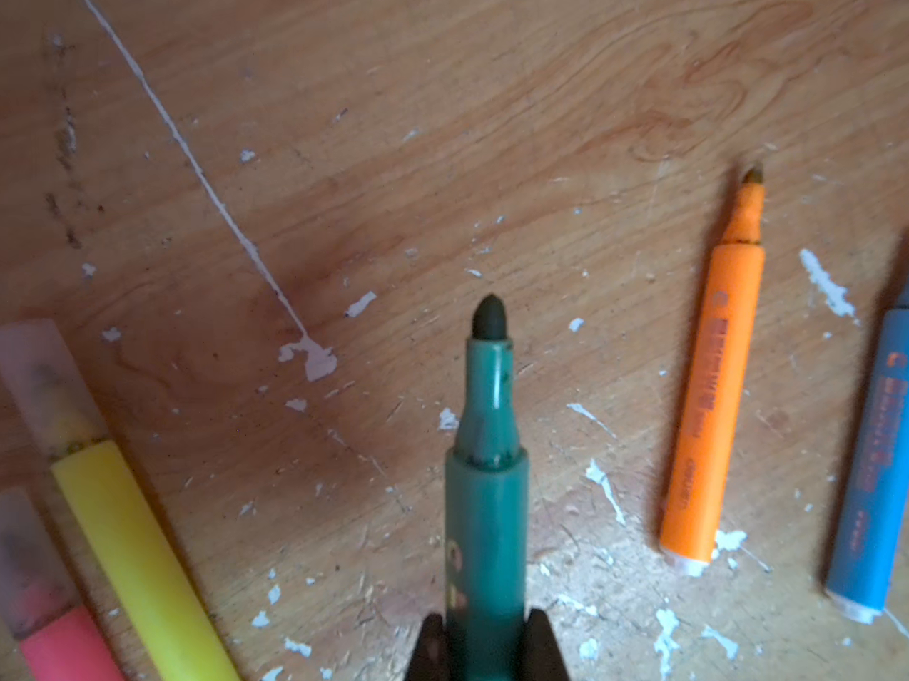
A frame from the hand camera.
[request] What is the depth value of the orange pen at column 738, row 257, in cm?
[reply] 15.0 centimeters
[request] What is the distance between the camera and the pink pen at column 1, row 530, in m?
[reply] 0.128 meters
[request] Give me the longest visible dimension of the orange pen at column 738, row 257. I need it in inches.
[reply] 4.8 inches
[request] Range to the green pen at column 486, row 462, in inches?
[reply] 3.1 inches
